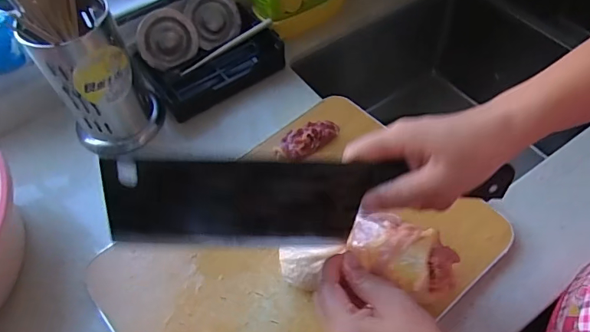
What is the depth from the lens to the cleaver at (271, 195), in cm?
32.6
